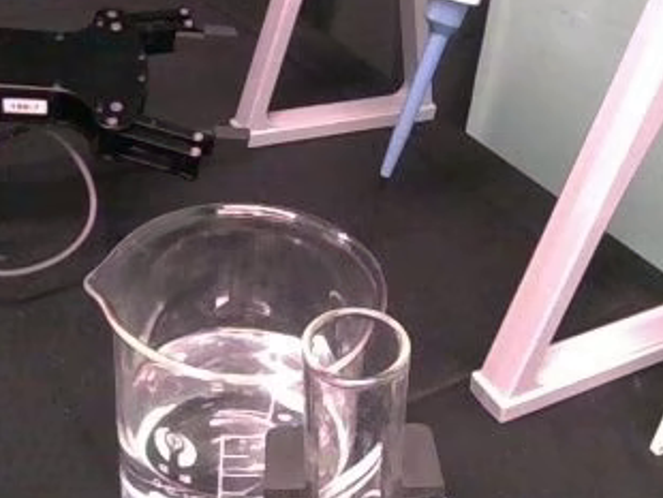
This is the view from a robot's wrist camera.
Compare the depth of the tube at <351, 471> and the spot at <199, 78>. Which is farther? Format: JSON
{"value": "spot at <199, 78>"}
How far is the spot at <199, 78> located from the tube at <351, 471> in mm? A rough figure will do. Format: JSON
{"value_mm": 576}
Distance from the spot at <270, 349> to the spot at <360, 50> in mm? A rough figure will do. Format: JSON
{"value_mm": 721}
Which is closest to the camera between the spot at <589, 454> and the spot at <270, 349>? Format: JSON
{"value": "spot at <270, 349>"}
Guess how far the spot at <321, 110> is from the lens. In mm, please. A rough figure will do. Format: JSON
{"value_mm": 628}
